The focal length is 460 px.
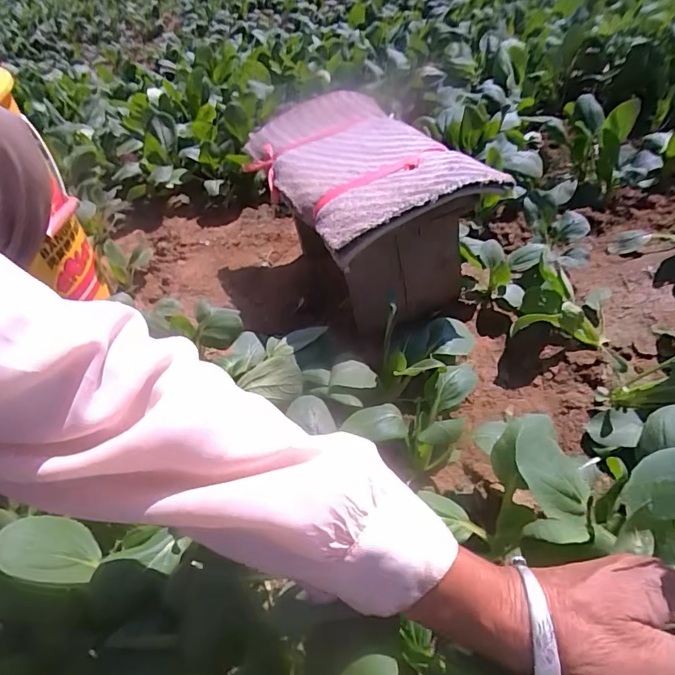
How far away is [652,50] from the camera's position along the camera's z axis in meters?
1.005

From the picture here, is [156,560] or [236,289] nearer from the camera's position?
[156,560]

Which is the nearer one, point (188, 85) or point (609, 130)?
point (609, 130)

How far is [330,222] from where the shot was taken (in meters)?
0.457

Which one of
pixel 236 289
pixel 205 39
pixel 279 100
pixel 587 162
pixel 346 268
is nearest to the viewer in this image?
pixel 346 268

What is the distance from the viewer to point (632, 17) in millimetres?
1092

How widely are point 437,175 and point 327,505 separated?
35.8 centimetres

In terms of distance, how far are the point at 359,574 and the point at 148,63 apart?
1727 mm

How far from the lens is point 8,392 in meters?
0.182

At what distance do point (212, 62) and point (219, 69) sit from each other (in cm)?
4.1

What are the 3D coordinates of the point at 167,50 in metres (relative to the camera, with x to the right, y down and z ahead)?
(-0.520, -0.879, 1.417)

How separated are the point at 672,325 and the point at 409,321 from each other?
1.023 feet

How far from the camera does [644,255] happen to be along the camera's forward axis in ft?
2.109

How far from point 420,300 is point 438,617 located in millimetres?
405

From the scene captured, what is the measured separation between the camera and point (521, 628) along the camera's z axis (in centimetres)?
21.3

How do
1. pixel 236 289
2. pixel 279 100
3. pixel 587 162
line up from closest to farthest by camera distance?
1. pixel 236 289
2. pixel 587 162
3. pixel 279 100

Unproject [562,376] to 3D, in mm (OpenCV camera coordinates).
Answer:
(252, 44, 516)

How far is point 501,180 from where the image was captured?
451 mm

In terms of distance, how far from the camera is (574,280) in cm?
62.5

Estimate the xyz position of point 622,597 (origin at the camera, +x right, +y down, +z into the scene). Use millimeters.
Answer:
(133, 121, 215)

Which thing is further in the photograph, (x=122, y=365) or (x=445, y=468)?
(x=445, y=468)

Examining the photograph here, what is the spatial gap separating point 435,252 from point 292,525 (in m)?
0.394

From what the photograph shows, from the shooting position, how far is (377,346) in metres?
0.592
